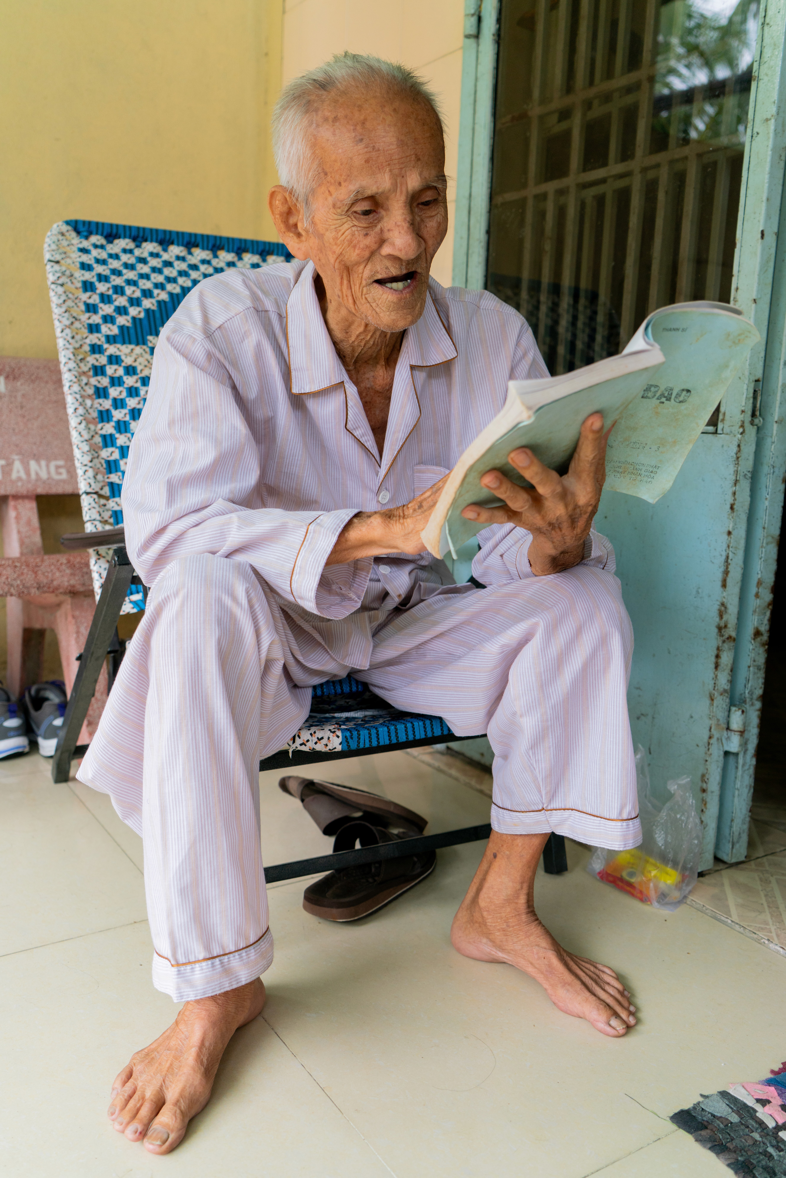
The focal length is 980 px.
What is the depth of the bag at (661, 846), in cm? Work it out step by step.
Endpoints: (686, 775), (635, 897)
Physical size ≈ 18.8 cm
Size in the image = √((686 - 635)² + (897 - 775)²) = 132 px
Distance = focal length × physical size / size in the image = 980 × 18.8 / 132 = 139.6 cm
